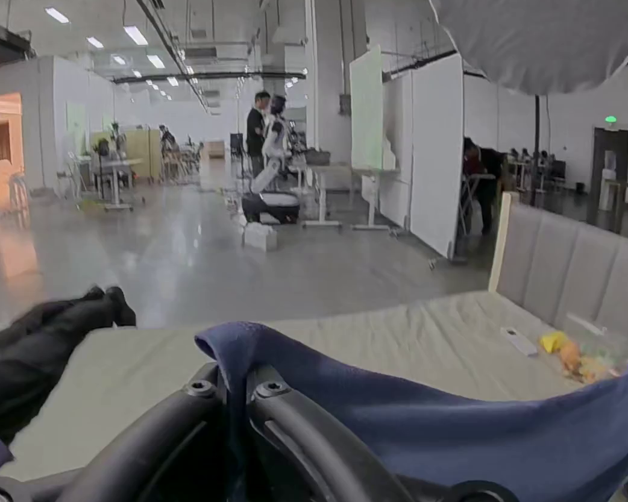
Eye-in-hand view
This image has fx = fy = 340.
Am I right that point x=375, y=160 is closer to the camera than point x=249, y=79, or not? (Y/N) Y
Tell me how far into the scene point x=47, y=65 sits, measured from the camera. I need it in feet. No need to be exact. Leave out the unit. 15
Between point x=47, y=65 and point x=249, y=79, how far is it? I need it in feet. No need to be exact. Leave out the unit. 14
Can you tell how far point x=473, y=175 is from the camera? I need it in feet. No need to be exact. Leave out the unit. 12
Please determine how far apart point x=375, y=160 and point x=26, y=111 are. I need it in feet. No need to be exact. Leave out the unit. 21
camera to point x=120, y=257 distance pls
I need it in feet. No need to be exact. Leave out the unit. 9
